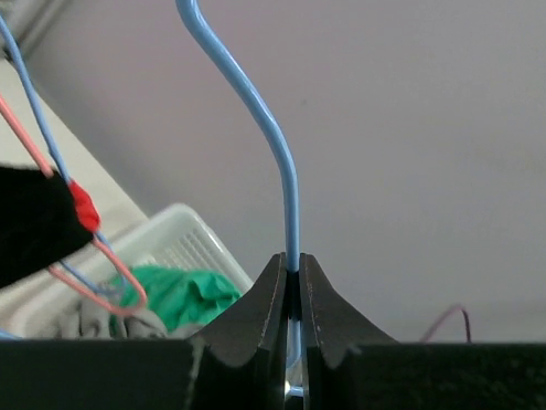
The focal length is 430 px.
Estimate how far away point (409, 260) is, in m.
0.749
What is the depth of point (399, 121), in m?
0.650
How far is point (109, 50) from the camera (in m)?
0.709
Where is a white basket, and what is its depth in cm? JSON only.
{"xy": [174, 238], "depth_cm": 70.4}
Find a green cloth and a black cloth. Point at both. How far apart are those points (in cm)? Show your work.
Green cloth: pixel (183, 297), depth ≈ 58.9 cm
Black cloth: pixel (17, 225), depth ≈ 24.1 cm
Offset in the image plane ≈ 10.9 cm
Depth offset = 58.9 - 24.1 = 34.8 cm
Distance = sqrt(offset in the image plane^2 + depth offset^2) = sqrt(10.9^2 + 34.8^2) = 36.5 cm
